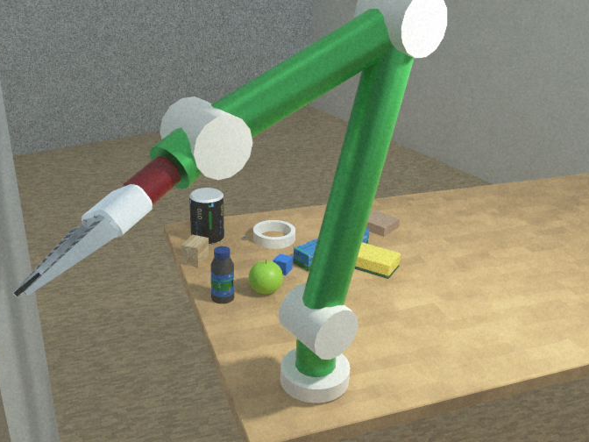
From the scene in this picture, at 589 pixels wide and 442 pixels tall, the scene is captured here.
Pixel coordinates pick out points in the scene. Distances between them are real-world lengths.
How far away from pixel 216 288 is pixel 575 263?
0.805 meters

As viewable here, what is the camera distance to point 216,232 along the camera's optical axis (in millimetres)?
1473

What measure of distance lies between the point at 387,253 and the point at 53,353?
151.3 centimetres

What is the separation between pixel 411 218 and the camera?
1.638 metres

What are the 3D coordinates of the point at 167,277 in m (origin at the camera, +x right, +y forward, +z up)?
(-0.547, 2.895, -0.245)

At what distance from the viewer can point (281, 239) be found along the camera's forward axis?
147.1cm

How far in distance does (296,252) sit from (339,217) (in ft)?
1.525

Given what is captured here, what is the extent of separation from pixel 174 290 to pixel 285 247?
142.4 centimetres

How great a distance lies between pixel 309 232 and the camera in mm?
1552

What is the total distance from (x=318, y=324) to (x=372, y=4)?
0.453 m

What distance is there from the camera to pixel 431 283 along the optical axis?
136.5 centimetres

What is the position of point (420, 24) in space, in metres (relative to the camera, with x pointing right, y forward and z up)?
(0.163, 0.852, 0.254)

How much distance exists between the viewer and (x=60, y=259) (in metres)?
0.711

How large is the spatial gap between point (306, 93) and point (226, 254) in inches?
18.32

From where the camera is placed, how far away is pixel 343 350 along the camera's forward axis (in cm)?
101.9

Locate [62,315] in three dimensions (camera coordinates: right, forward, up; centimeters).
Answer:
(-90.1, 262.3, -36.7)

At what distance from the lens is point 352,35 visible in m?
0.855

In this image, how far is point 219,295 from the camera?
1.268 metres
